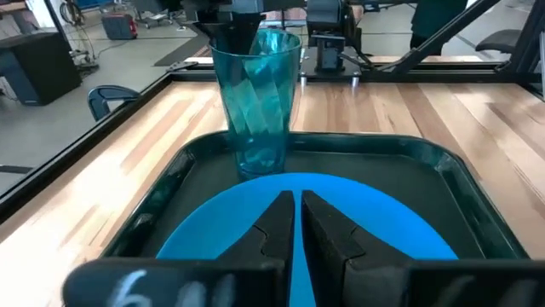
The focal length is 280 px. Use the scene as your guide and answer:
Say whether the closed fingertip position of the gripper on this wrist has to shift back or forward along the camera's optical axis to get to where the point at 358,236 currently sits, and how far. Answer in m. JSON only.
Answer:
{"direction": "back", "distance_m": 0.041}

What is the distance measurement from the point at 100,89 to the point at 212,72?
0.229 meters

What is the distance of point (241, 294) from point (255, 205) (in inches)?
10.34

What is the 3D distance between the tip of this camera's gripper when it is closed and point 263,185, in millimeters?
201

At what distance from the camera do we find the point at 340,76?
575mm

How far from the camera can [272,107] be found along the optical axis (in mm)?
293

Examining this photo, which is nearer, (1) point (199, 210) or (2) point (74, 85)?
(1) point (199, 210)

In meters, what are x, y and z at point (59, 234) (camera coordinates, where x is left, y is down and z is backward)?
(0.231, 0.085, -0.292)

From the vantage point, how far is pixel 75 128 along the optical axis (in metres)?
2.401

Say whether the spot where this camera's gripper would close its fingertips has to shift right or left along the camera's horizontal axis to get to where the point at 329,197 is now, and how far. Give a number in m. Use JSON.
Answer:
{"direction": "right", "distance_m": 0.050}

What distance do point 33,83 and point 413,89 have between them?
3538 mm

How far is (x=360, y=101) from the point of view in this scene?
50.8 centimetres

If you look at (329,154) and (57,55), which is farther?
(57,55)

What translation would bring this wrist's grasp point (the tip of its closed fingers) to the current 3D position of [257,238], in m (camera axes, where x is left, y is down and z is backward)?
(0.014, 0.001, 0.043)

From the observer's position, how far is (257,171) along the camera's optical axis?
0.343 metres

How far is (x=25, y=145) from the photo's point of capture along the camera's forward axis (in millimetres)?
2204

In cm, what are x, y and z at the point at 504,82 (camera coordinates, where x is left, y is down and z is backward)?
(-45.5, -14.5, -53.9)

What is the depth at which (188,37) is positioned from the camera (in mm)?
4545

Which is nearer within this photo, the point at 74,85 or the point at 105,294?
the point at 105,294

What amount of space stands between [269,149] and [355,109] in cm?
22.7

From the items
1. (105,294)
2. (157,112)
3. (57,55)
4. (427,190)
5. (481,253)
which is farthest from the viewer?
(57,55)

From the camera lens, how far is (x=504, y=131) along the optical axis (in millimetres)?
402

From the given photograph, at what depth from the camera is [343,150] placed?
1.250ft

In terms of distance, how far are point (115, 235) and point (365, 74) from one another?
1.725ft

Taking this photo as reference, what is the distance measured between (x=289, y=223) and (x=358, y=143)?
0.321 m

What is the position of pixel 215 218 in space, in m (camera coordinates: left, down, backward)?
(0.059, 0.064, -0.280)

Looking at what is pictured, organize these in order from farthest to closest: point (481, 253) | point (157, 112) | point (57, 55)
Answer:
point (57, 55) > point (157, 112) > point (481, 253)
